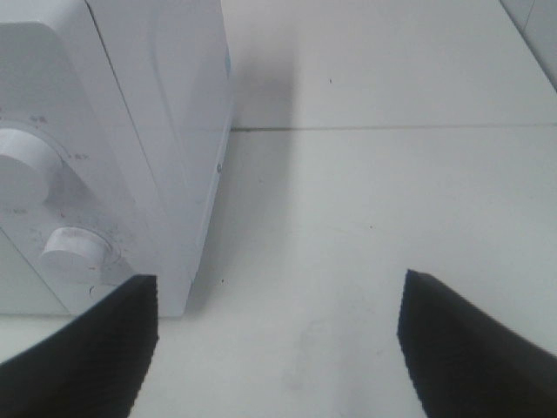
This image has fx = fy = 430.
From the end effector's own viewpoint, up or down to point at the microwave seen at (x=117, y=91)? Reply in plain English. For the jaws to point directly at the microwave, the camera frame direction is up.
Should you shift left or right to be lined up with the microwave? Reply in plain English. Relative to the gripper, the microwave is on the left.
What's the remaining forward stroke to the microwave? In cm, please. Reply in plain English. In the gripper's forward direction, the gap from the tips to the microwave measures 13.1 centimeters.
